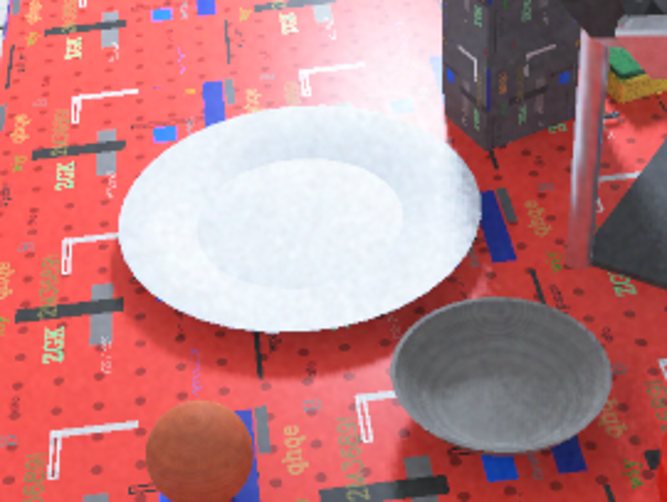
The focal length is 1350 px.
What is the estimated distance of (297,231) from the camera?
0.94 m

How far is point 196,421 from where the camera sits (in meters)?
0.73

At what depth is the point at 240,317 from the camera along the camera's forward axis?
856 millimetres

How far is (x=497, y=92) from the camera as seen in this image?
0.97 m

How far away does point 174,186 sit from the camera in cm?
97.1

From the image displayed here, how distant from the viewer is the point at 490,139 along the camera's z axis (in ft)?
3.26

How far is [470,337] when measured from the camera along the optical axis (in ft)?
2.73

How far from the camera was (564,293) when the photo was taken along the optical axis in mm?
877

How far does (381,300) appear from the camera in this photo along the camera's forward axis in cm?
86.2
